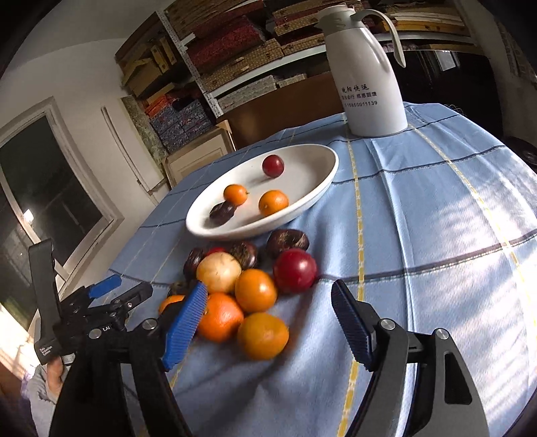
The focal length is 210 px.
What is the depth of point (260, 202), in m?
0.255
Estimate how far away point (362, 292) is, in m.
0.150
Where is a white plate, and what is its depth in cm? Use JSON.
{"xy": [308, 173], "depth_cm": 32.9}
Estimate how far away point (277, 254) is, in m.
0.203
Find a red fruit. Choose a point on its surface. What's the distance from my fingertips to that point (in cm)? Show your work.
Where the fingertips would meet: at (272, 286), depth ≈ 12.9 cm
Red fruit: at (295, 267), depth ≈ 16.4 cm
Ahead = object depth - fingertip depth = 16.4 - 12.9 = 3.5 cm
Right of the fingertips ≈ 1.9 cm
Down from the fingertips ≈ -0.5 cm
Straight-line distance = sqrt(ahead^2 + right^2 + down^2) = sqrt(3.5^2 + 1.9^2 + (-0.5)^2) = 4.0 cm
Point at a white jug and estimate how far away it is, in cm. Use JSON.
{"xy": [364, 78], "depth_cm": 28.0}
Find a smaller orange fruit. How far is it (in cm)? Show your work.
Pixel: (273, 201)
Opposite edges: (258, 208), (285, 195)
Span in pixels = sqrt((285 - 258)^2 + (208 - 195)^2) = 30 px
True span ≈ 3.7 cm
Distance from the camera = focal length * true span / span in pixels = 210 * 3.7 / 30 = 25.9 cm
